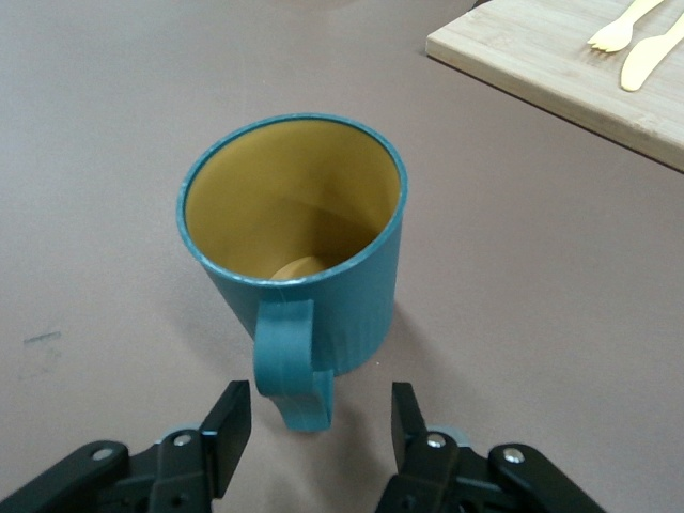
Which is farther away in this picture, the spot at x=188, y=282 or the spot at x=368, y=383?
The spot at x=188, y=282

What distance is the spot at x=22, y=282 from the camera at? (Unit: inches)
10.0 in

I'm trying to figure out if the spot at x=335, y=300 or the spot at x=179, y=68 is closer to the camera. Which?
The spot at x=335, y=300

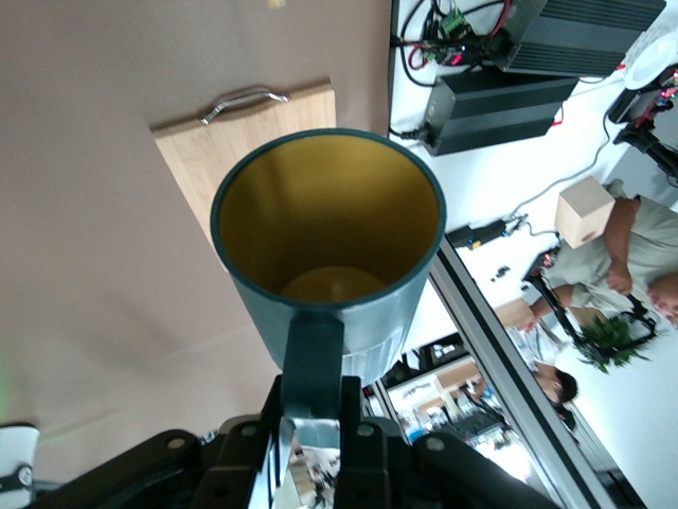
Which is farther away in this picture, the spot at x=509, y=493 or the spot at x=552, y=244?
The spot at x=552, y=244

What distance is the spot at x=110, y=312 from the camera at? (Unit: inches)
30.3 in

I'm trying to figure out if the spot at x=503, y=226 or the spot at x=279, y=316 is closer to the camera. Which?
The spot at x=279, y=316

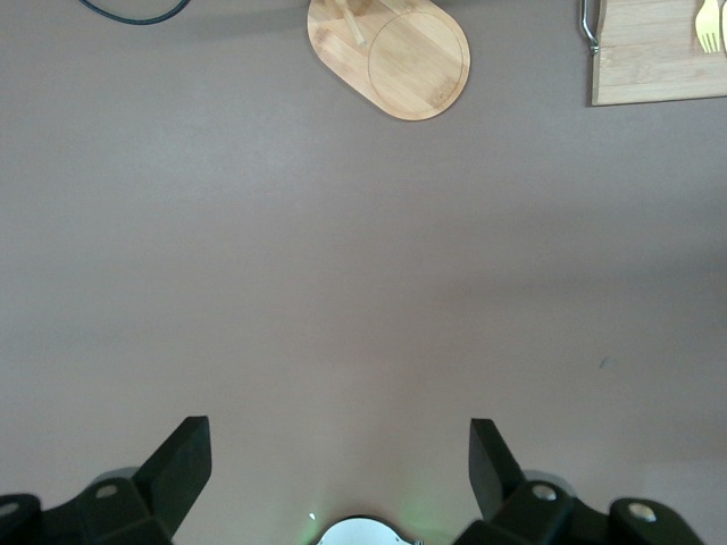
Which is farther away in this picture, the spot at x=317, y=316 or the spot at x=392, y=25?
The spot at x=317, y=316

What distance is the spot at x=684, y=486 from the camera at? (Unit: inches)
27.0 in

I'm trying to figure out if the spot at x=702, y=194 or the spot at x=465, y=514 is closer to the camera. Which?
The spot at x=702, y=194

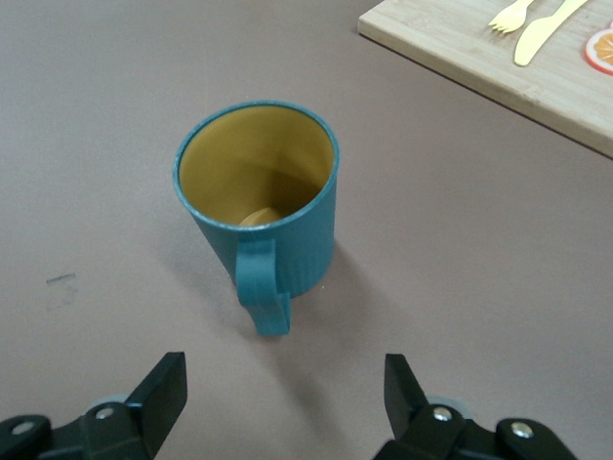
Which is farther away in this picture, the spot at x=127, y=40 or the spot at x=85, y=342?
The spot at x=127, y=40

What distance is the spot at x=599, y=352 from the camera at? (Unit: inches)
8.7 in

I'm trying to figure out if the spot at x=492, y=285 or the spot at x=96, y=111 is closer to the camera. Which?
The spot at x=492, y=285

